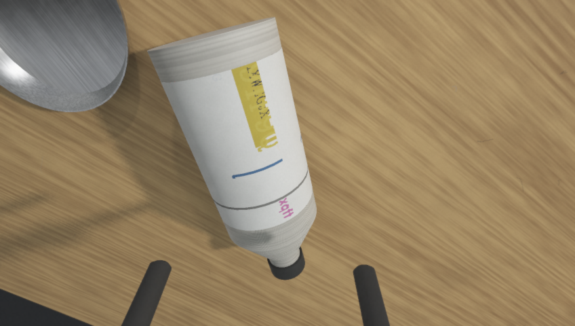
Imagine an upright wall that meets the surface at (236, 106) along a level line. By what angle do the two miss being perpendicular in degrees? 20
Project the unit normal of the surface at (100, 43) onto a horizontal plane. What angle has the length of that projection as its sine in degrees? 0
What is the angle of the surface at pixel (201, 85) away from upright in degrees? 89
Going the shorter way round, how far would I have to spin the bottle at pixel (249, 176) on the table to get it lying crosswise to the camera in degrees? 77
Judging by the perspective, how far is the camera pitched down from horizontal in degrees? 59
